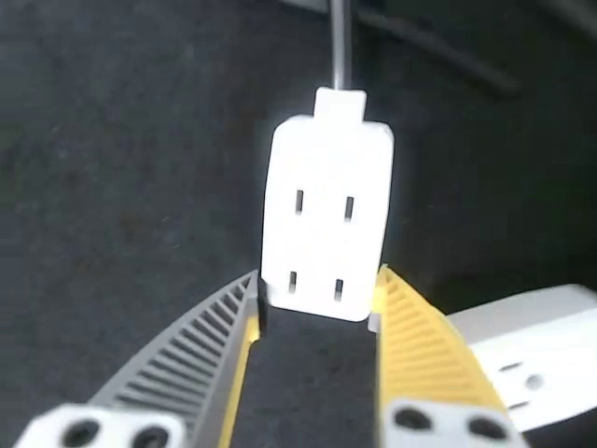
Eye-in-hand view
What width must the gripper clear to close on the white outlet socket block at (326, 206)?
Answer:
about 30 mm
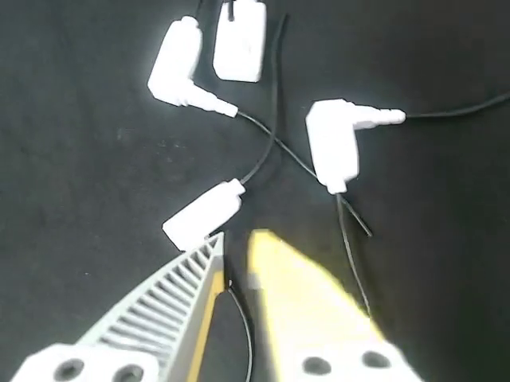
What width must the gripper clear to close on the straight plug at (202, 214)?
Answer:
about 23 mm
